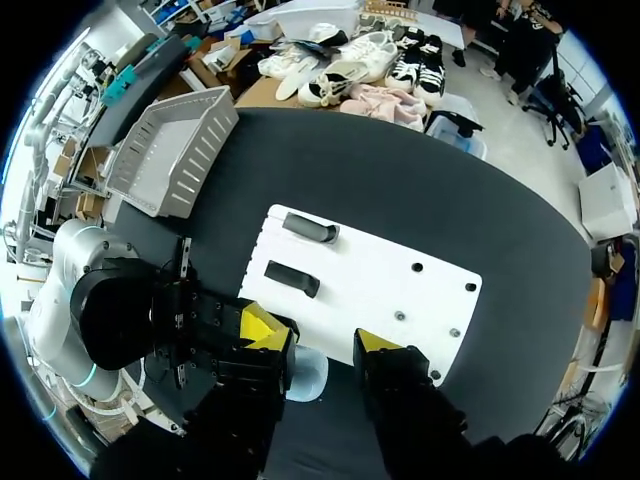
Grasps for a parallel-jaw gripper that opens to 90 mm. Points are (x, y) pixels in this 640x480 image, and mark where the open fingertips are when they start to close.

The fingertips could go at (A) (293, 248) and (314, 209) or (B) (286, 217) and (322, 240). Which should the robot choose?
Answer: A

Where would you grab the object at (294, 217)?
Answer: [[306, 248], [319, 216]]

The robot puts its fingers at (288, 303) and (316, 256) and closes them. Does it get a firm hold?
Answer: Yes

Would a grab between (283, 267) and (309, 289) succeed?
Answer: No

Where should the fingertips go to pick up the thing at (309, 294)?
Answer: [[290, 294], [302, 261]]

